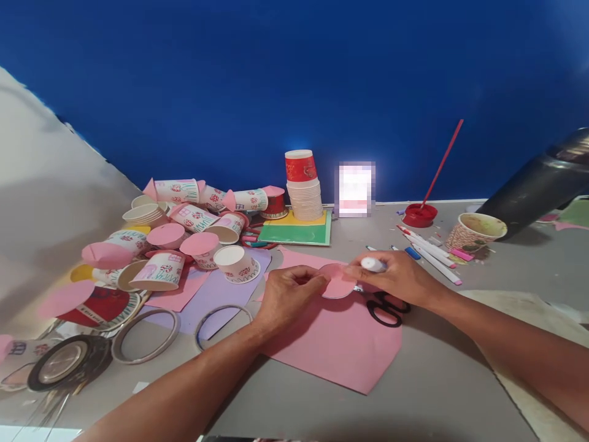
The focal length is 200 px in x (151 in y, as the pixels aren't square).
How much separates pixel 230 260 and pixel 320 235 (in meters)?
0.213

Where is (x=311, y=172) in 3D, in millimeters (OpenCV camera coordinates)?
(36, -129, 393)

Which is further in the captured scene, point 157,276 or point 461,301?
point 157,276

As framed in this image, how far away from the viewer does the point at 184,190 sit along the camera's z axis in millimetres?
393

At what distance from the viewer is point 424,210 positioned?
16.90 inches

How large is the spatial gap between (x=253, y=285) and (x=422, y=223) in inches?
15.56

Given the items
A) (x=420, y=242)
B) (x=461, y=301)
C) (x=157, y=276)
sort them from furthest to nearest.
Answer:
(x=420, y=242)
(x=157, y=276)
(x=461, y=301)

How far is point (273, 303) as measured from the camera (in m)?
0.238

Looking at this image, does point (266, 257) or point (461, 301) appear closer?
point (461, 301)

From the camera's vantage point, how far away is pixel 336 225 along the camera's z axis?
1.519 ft

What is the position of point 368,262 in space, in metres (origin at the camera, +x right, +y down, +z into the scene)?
(0.091, 0.068, 0.235)

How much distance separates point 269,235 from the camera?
44.6cm

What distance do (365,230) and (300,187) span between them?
19.5 centimetres

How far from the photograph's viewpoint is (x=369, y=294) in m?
0.312

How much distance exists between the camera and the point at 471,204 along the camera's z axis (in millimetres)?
485

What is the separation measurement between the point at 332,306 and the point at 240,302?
0.149 meters

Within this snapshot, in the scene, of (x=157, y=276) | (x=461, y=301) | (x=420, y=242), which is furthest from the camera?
(x=420, y=242)

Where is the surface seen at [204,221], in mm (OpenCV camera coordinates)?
(-179, 0, 397)

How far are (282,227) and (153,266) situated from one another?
25.8 cm

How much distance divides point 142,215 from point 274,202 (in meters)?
0.273

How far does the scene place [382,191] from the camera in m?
0.486

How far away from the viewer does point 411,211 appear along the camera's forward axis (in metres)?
0.432
